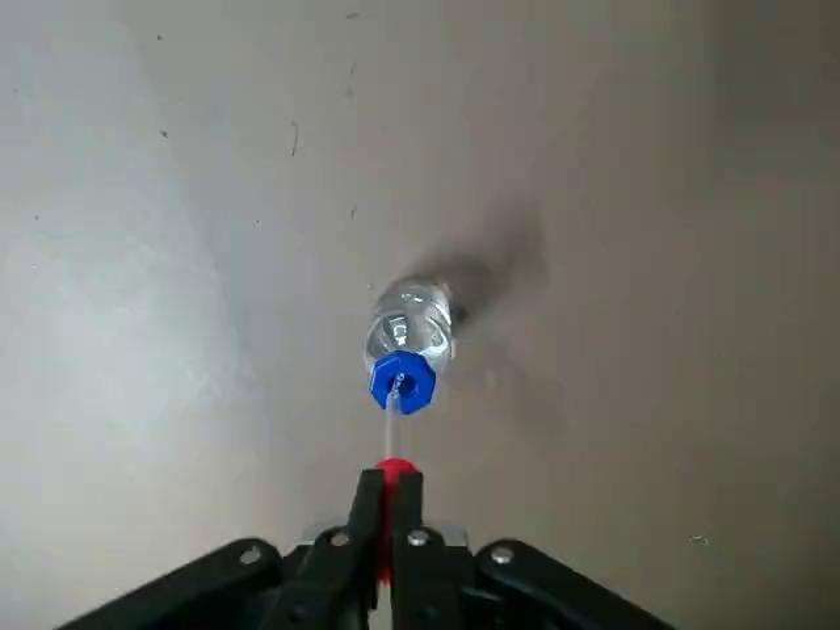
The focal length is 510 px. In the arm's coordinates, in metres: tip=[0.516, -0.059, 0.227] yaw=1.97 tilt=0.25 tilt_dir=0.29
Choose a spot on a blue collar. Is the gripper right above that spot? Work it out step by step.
Blue collar: pixel (406, 383)
Where the gripper would land: (417, 295)
Gap right in the image ≈ -0.004 m
Gap up in the image ≈ -0.027 m
Image right, in the arm's axes = (cos(yaw), sin(yaw)) = (cos(1.97), sin(1.97)) = (-0.389, 0.921)
Image up, in the arm's axes = (-sin(yaw), cos(yaw)) = (-0.921, -0.389)
Move = gap right · image right + gap up · image up = -0.004 · (-0.389, 0.921) + (-0.027) · (-0.921, -0.389) = (0.026, 0.007) m
Goal = tip + move = (0.516, -0.059) + (0.026, 0.007) = (0.542, -0.052) m
Length of the move = √(0.026² + 0.007²) = 0.027 m
Lined up (within 0.02 m)? 0.027 ≥ 0.02, so no
